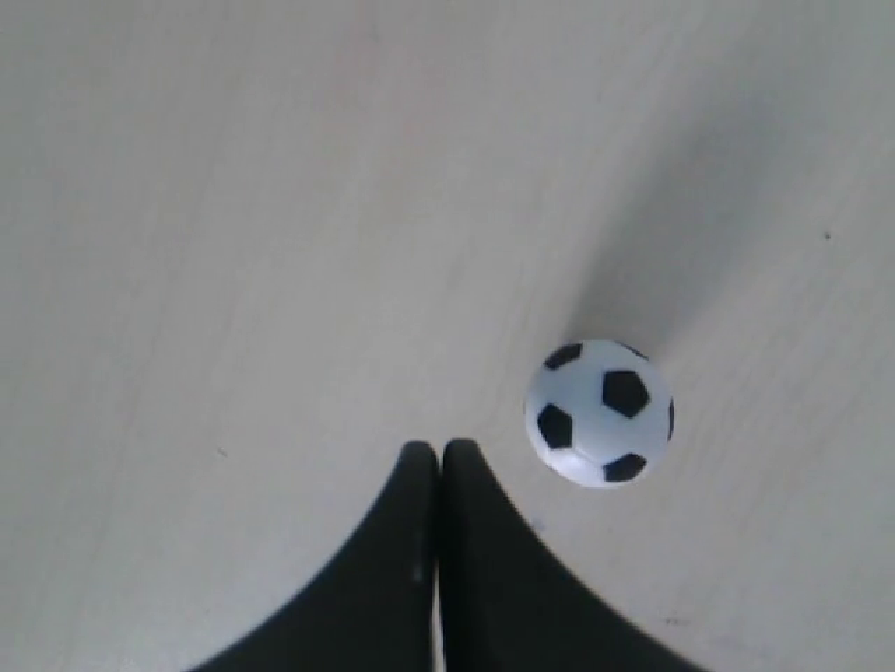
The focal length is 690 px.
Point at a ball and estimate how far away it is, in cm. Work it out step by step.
Position in the image: (597, 402)
Edge pixels: (525, 414), (673, 414)
Span in pixels = 673 - 525 = 148 px
True span ≈ 3.3 cm
Distance from the camera = focal length · true span / span in pixels = 690 · 3.3 / 148 = 15.4 cm
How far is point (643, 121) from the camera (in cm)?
16.7
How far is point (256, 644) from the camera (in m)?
0.062
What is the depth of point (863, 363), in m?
0.180
